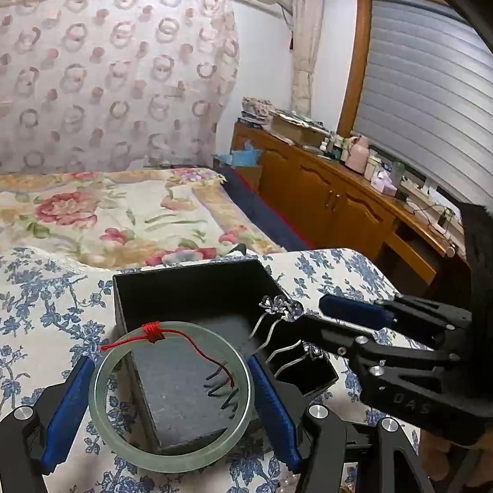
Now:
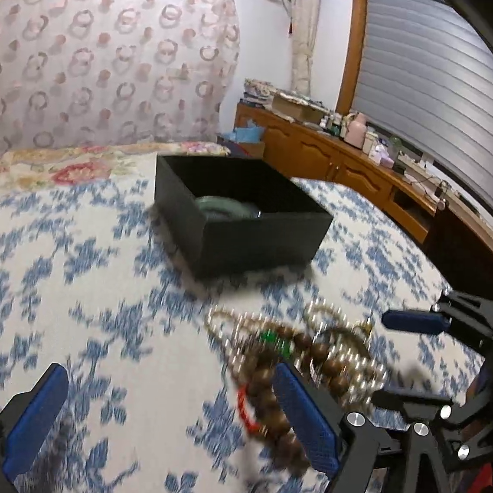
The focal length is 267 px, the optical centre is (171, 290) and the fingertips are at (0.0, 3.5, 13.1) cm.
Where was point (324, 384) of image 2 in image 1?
out of view
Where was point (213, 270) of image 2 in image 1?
[174, 451]
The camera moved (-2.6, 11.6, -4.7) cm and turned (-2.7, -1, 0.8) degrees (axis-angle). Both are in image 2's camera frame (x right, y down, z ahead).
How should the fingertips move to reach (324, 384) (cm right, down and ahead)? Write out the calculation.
In image 1: out of view, so can't triangulate
Estimated depth ~ 13.6 cm
Right of the camera ~ 9.3 cm
Down from the camera ~ 5.7 cm
Offset = (right, down, depth) - fingertips = (9.3, 5.7, 13.6) - (0.0, 3.5, 13.1) = (9.3, 2.2, 0.5) cm
Between the fingers? no
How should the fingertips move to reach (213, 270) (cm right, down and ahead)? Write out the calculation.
In image 1: (174, 451)
Lens distortion: too large to triangulate
Estimated depth ~ 20.1 cm
Right of the camera = (x - centre x) * depth / focal length = (213 - 171) * 20.1 / 267 = 3.2 cm
Down from the camera = (y - centre y) * depth / focal length = (270 - 290) * 20.1 / 267 = -1.5 cm
Offset = (right, down, depth) - fingertips = (3.2, -1.5, 20.1) - (0.0, 3.5, 13.1) = (3.2, -5.0, 7.0) cm
Between the fingers? no
